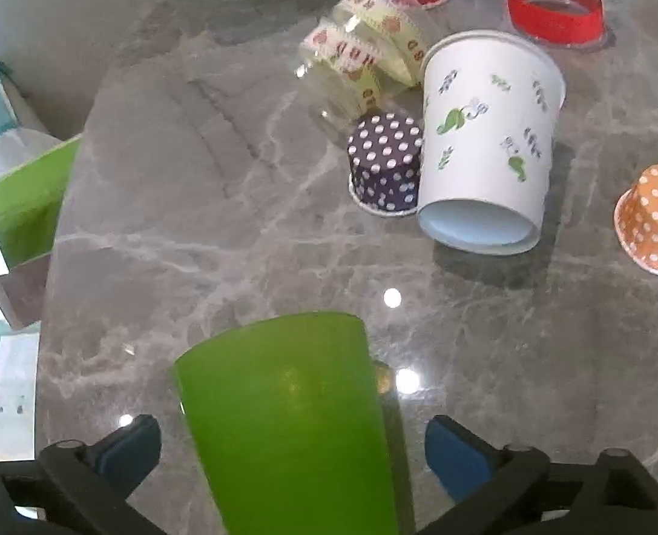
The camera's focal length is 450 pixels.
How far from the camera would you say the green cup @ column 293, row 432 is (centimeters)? 12.4 cm
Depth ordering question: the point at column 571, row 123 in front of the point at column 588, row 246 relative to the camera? no
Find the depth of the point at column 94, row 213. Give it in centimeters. 30.7 cm
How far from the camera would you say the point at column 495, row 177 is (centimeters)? 15.5 cm
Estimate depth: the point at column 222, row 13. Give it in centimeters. 39.6 cm
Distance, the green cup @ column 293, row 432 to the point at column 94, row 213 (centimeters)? 26.3 cm
